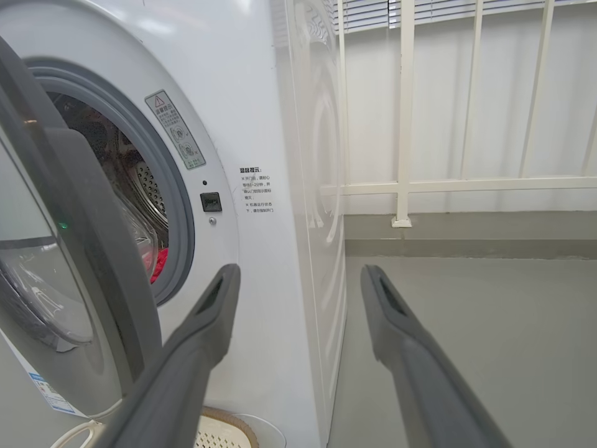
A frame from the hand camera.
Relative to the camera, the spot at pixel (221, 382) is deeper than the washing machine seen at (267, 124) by 151 mm.
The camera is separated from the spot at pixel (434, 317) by 829 mm.
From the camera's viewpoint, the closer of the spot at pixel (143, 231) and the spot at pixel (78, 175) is the spot at pixel (78, 175).
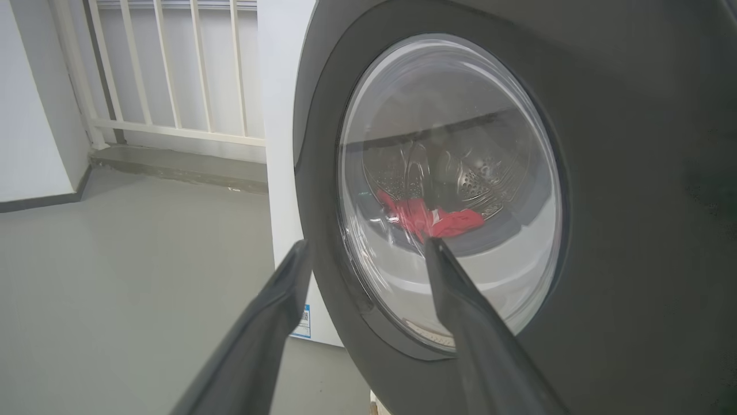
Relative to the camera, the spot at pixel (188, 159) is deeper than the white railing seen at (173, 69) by 189 mm.
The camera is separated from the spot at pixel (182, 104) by 1277 mm.
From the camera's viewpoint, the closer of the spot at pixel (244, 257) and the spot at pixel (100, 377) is the spot at pixel (100, 377).
